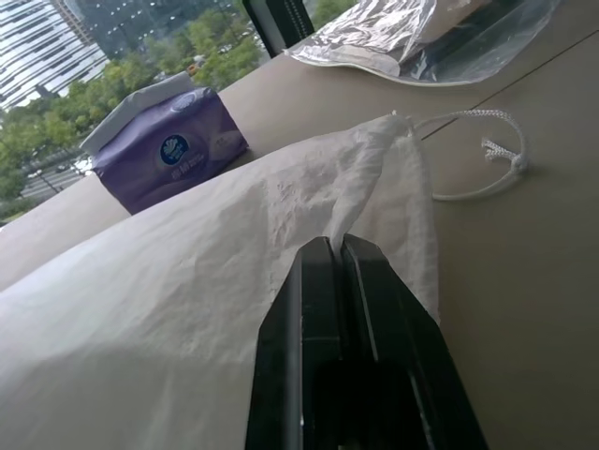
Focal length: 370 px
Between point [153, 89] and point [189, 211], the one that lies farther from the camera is point [153, 89].
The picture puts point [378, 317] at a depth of 64mm.
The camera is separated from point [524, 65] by 286mm.
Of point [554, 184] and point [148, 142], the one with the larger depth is point [148, 142].
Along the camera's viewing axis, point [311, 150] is 168mm out.
